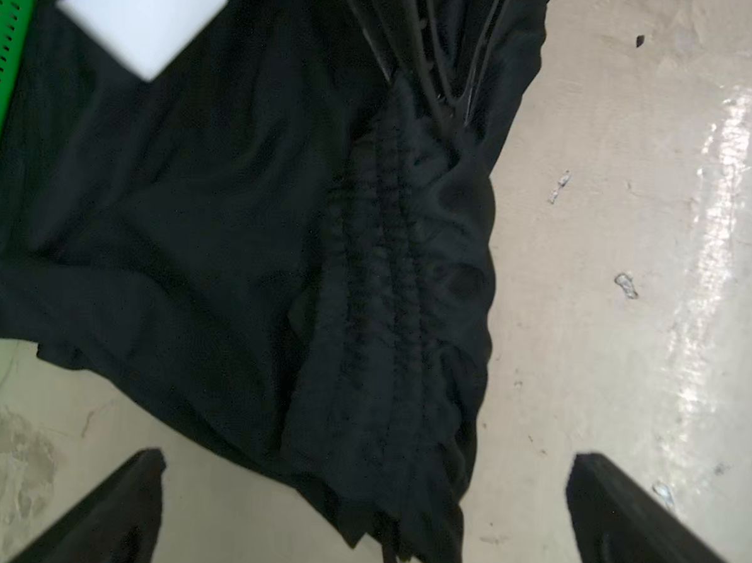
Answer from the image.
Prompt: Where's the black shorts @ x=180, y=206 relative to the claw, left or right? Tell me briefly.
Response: Left.

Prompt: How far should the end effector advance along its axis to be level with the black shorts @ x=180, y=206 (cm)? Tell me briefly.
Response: About 16.3cm.

